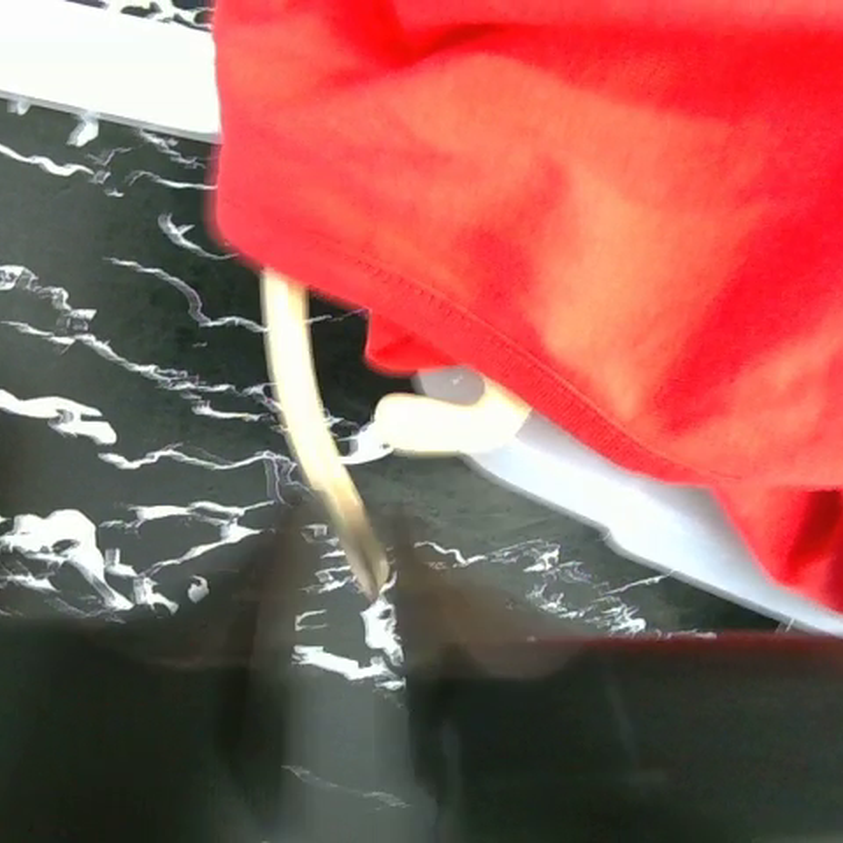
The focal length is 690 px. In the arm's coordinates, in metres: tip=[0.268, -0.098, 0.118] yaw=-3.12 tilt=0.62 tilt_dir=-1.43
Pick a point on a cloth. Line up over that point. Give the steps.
Cloth: at (552, 174)
Spot straight below the gripper: (380, 408)
Error right in the image ≈ 0.030 m
Error up in the image ≈ 0.066 m
Image right, in the arm's axes = (cos(yaw), sin(yaw)) = (cos(-3.12), sin(-3.12)) = (-1.000, -0.022)
Image up, in the arm's axes = (-sin(yaw), cos(yaw)) = (0.022, -1.000)
Move = error right × image right + error up × image up = 0.030 × (-1.000, -0.022) + 0.066 × (0.022, -1.000) = (-0.029, -0.067) m
New position = tip + move = (0.268, -0.098) + (-0.029, -0.067) = (0.239, -0.165) m
Length of the move = √((-0.029)² + (-0.067)²) = 0.073 m
Lined up before moving (within 0.02 m)? 0.073 ≥ 0.02, so no
